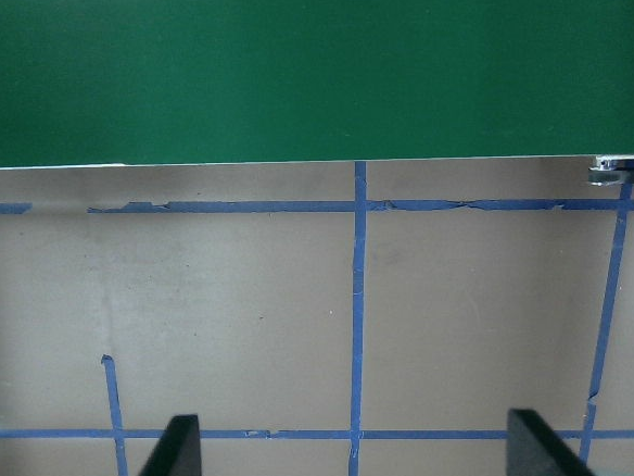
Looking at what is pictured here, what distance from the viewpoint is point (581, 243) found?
46.6 cm

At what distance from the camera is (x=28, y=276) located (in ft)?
1.57

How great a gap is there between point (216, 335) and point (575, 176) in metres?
0.36

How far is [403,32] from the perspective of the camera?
0.35 metres

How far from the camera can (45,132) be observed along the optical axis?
370mm

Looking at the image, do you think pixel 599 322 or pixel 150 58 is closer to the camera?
pixel 150 58

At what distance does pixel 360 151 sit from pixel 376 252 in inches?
4.96

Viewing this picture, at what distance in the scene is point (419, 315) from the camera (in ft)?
1.59

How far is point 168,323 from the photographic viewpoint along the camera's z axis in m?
0.49

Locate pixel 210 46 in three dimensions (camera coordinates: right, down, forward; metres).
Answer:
(-0.075, -0.135, 0.356)

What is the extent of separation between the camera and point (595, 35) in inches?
13.89

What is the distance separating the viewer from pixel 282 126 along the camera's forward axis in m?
0.37

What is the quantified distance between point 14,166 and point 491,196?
392mm

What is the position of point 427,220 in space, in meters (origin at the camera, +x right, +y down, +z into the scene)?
(0.100, -0.016, 0.461)

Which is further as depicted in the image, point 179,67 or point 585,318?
point 585,318

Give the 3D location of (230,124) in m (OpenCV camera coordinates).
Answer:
(-0.063, -0.083, 0.368)

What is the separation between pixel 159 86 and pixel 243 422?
1.106ft

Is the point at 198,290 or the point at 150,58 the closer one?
the point at 150,58

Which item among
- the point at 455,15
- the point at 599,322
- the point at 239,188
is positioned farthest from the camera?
the point at 599,322

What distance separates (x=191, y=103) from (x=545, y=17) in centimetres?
25.6

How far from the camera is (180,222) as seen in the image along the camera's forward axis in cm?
46.4

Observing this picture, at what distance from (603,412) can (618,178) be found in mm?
252

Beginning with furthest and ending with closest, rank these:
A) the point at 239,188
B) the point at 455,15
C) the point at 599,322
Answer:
the point at 599,322, the point at 239,188, the point at 455,15
